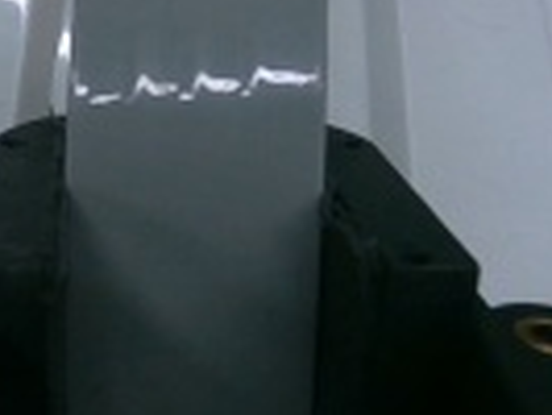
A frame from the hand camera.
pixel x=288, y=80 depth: 9.3 cm
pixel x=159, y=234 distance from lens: 9.0 cm
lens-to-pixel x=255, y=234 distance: 9.1 cm
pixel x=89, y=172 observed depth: 9.0 cm
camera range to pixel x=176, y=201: 9.0 cm
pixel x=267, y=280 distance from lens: 9.2 cm
